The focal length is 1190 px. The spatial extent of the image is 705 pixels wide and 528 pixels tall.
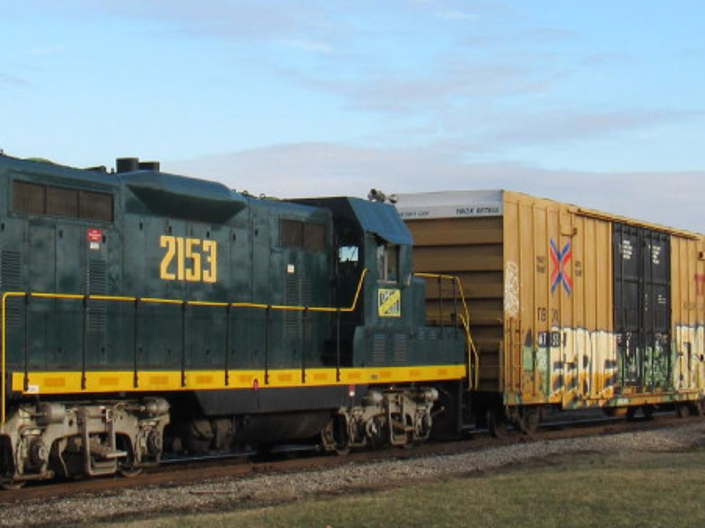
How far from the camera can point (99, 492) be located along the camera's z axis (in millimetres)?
13403

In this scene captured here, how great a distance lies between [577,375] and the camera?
21667mm

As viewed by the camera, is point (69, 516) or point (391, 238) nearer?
point (69, 516)

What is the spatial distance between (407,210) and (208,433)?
22.7 ft

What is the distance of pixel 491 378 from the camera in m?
20.1

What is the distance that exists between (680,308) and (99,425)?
15.2 metres

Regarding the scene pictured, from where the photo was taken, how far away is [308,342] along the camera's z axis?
1715 centimetres

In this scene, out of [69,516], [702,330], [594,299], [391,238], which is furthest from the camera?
[702,330]

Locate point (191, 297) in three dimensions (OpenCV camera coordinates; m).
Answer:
(-2.08, 0.44, 15.62)

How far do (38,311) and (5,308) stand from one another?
750 millimetres

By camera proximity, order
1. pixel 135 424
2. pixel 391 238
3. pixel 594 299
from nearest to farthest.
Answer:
pixel 135 424 → pixel 391 238 → pixel 594 299

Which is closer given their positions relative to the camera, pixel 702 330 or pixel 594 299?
pixel 594 299

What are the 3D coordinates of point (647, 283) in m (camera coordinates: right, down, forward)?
(6.16, 0.41, 24.35)

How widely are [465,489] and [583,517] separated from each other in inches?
96.4

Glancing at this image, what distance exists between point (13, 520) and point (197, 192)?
545cm

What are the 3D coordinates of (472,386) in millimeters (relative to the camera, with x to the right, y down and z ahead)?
(2046, 2085, 20017)

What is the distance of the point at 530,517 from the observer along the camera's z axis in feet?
36.1

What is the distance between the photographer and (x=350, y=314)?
57.9 feet

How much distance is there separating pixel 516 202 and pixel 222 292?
6147 mm

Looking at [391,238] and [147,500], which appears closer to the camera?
[147,500]

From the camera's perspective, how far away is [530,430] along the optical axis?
845 inches

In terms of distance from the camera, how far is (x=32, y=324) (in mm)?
13575

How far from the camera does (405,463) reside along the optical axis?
54.4 ft
